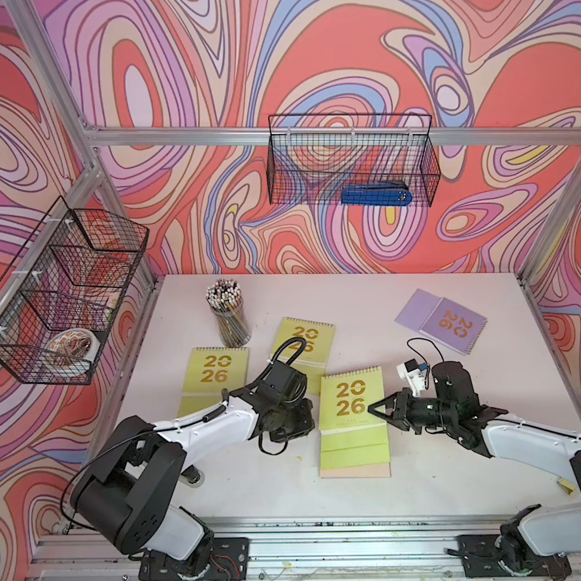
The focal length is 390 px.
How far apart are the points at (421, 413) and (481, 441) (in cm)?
13.7
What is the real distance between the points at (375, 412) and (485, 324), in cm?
47.9
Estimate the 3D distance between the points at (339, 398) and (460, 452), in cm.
30.2
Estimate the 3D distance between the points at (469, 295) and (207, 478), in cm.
88.0
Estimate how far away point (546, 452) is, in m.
0.532
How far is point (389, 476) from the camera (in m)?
0.844
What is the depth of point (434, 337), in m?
1.072
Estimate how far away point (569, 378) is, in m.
1.057
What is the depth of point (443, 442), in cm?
89.6
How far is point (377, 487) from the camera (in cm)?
83.6
